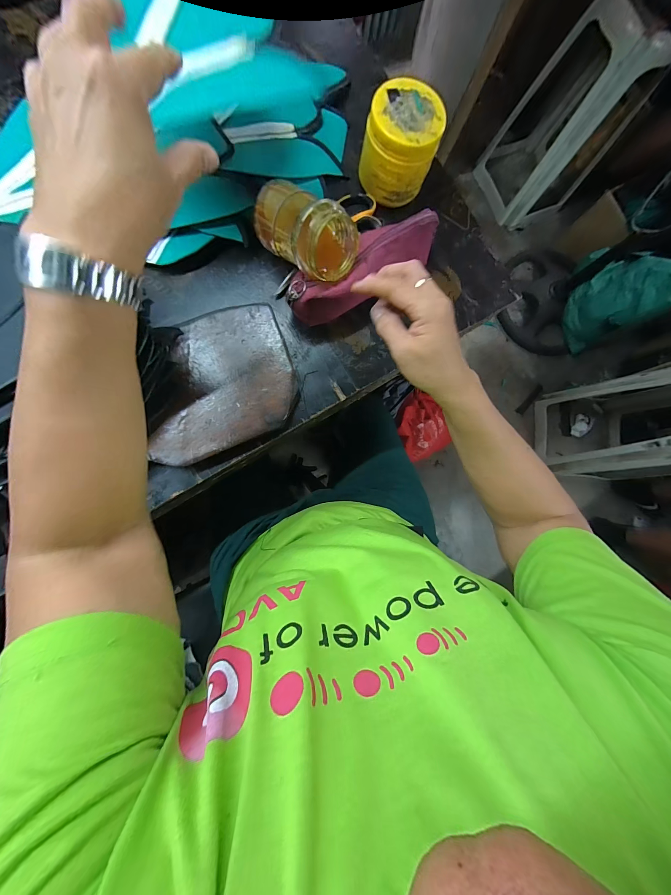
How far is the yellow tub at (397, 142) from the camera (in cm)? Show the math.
Opposite edges: (418, 79), (382, 205)
Real size ≈ 17.9 cm
Size in pixels = √((418 - 382)² + (205 - 79)²) = 131 px
Focal length ≈ 290 px
Depth = focal length · real size / size in pixels = 290 · 17.9 / 131 = 39.6 cm
